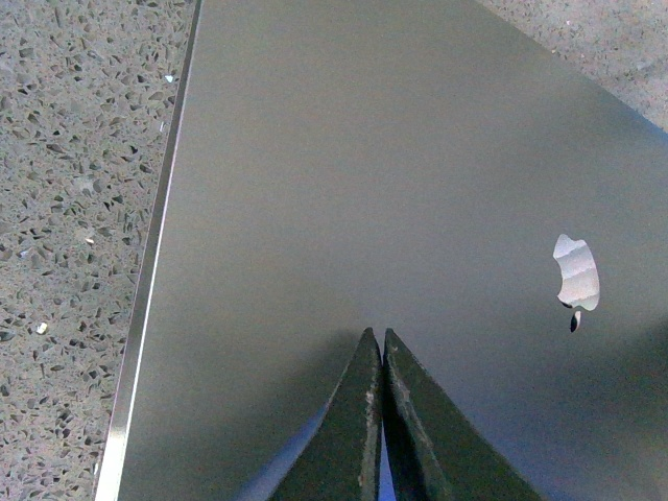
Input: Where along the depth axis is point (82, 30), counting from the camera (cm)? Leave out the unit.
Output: 10.8
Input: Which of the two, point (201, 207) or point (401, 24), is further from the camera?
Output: point (401, 24)
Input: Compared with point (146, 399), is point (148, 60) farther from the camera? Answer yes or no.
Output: Yes
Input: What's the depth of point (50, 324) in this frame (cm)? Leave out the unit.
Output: 10.7
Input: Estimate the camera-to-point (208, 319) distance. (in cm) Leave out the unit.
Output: 9.5
